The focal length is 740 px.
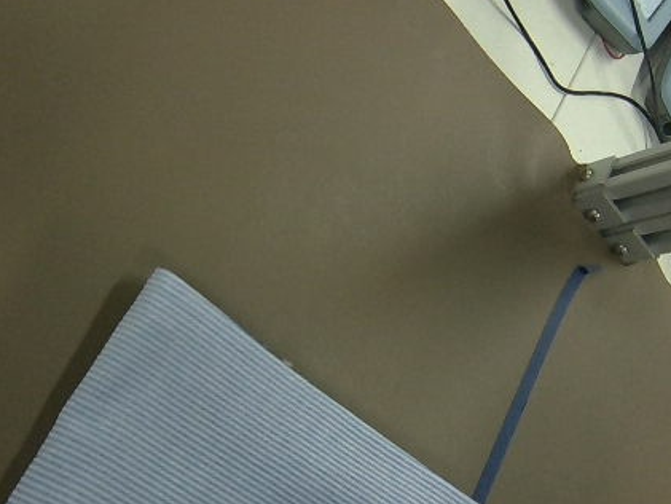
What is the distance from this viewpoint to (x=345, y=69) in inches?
15.61

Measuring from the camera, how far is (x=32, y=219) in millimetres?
282

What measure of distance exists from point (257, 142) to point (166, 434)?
143 mm

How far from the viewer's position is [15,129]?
0.286m

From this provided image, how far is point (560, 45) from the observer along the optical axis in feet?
2.297

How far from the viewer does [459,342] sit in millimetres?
408

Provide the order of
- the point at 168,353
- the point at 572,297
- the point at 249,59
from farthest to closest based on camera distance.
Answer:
the point at 572,297
the point at 249,59
the point at 168,353

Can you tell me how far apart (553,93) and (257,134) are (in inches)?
16.04

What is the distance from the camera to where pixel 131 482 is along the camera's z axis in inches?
11.08

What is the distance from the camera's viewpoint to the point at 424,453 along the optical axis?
1.242 feet

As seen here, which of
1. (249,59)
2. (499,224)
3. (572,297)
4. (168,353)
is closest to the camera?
(168,353)

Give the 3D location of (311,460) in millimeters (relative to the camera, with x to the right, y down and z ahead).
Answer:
(-11, 95, 333)

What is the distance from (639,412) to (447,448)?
0.174 metres

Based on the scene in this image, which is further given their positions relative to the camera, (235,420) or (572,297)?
(572,297)

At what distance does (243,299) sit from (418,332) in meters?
0.106

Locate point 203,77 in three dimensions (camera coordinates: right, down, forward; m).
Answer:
(-0.061, -0.080, 0.343)

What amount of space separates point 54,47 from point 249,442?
185 millimetres

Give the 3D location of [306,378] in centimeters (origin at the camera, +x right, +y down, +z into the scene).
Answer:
(-1.3, 5.9, 34.5)

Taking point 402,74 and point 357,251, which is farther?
point 402,74

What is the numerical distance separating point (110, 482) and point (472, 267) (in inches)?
9.26

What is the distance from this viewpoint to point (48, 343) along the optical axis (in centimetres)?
27.7

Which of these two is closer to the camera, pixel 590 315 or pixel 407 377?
pixel 407 377

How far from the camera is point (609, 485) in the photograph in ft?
1.512
